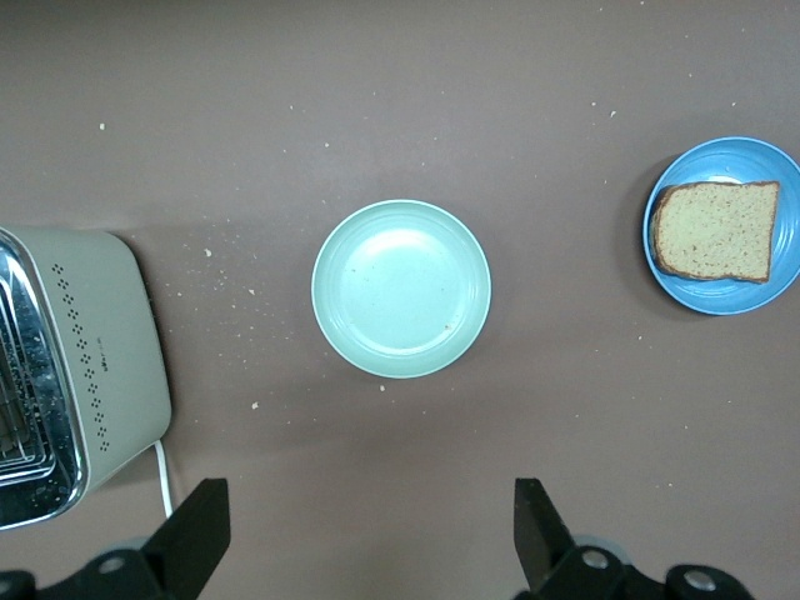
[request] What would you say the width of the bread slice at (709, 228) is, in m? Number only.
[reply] 0.14
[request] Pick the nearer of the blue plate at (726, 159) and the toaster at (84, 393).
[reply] toaster
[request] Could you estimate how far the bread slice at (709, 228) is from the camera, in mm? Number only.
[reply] 541
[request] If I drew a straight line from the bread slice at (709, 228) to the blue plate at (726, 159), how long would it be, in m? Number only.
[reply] 0.09
